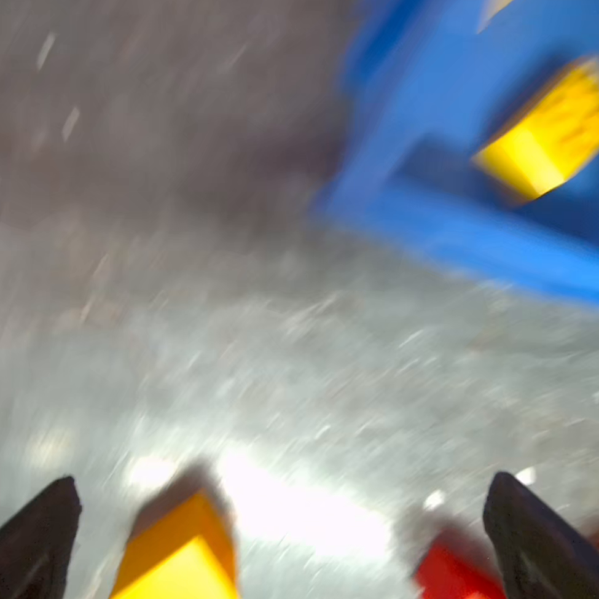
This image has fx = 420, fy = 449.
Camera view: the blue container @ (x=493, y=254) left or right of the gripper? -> right
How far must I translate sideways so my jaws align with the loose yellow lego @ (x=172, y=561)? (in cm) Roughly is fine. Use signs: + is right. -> -4
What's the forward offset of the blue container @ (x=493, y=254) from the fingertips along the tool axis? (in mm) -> 68
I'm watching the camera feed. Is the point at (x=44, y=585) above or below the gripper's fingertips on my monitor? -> below
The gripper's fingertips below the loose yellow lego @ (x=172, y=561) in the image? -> no
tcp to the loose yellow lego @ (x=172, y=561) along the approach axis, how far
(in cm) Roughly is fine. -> 3
